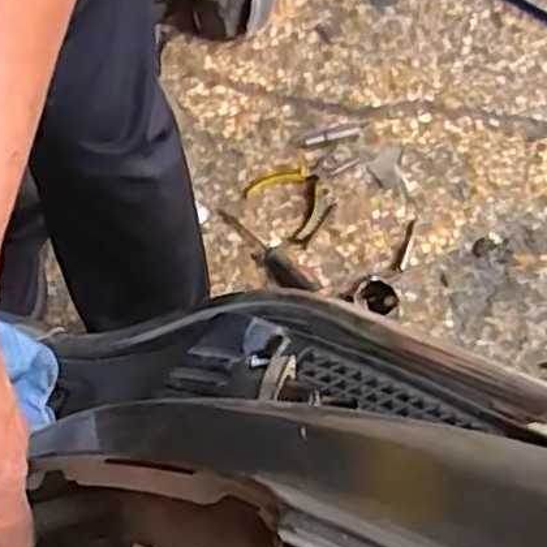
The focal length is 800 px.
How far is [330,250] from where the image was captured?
3.296 ft

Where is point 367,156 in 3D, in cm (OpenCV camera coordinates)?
(12.5, -15.2, 106.5)

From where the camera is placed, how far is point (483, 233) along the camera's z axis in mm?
985

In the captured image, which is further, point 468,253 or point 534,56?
point 534,56

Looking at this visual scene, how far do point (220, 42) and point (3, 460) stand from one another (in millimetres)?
945

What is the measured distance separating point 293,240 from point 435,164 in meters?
0.213

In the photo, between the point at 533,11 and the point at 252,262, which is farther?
the point at 533,11

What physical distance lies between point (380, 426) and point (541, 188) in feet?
2.106

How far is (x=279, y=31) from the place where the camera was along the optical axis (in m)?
1.188

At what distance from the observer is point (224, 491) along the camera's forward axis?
0.278 meters

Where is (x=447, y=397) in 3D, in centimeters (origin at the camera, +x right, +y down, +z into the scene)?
(10.0, 7.1, 45.0)

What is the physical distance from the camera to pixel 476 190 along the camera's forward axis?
40.05 inches

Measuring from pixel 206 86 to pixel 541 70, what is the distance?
45.8 cm

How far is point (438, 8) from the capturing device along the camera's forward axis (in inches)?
46.13

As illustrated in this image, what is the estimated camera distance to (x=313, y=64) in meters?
1.146

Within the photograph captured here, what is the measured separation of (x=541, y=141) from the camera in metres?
1.039

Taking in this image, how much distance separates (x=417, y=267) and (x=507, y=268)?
0.108 metres

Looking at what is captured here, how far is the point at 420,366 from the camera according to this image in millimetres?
471

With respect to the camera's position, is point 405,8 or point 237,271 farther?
point 405,8

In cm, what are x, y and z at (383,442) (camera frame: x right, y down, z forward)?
(6.2, 9.5, 44.1)

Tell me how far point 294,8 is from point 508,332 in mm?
594
